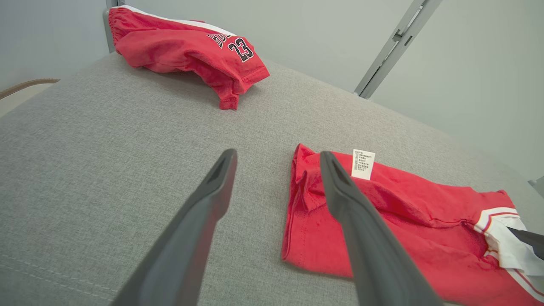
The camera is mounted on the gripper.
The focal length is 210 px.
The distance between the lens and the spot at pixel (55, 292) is 0.14 m.
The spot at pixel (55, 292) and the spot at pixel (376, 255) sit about 0.23 m from each other.
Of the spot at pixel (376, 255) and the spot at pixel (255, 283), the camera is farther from the spot at pixel (255, 283).
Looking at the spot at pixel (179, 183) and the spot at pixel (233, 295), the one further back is the spot at pixel (179, 183).
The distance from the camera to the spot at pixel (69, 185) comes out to 0.18 m.
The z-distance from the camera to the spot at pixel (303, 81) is 0.45 m.
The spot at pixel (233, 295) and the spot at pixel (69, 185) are 0.18 m apart.
